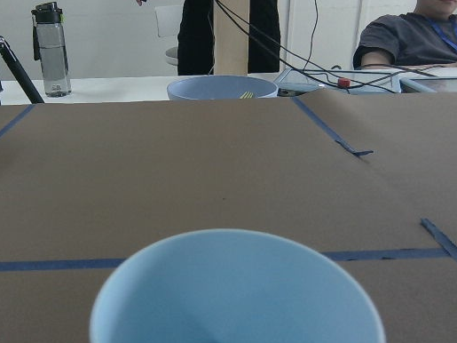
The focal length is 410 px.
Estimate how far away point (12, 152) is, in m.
0.457
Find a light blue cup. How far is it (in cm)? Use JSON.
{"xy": [252, 295], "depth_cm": 16.1}
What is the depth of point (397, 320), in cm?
22.0
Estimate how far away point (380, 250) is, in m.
0.277
